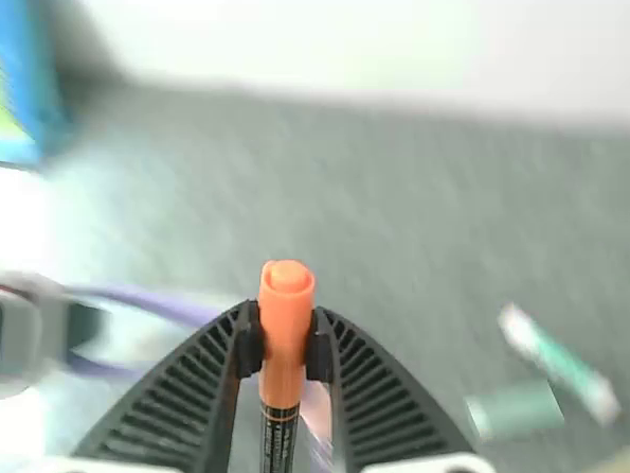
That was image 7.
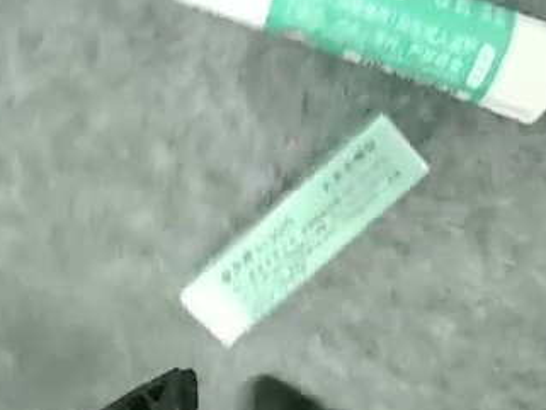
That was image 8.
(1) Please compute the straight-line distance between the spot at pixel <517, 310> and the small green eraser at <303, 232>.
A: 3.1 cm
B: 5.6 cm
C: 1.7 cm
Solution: B
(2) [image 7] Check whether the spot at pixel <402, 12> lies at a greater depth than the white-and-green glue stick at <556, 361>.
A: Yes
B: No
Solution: A
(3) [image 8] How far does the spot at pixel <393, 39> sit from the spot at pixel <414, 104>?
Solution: 2.0 cm
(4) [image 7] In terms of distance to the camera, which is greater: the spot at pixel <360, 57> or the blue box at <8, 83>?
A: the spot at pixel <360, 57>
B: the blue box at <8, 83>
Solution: B
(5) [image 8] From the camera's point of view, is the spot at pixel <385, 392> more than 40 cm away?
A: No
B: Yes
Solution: A
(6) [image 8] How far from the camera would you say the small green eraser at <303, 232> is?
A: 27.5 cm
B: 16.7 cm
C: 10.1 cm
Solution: B
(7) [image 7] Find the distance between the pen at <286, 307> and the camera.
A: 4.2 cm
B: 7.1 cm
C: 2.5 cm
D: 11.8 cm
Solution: D
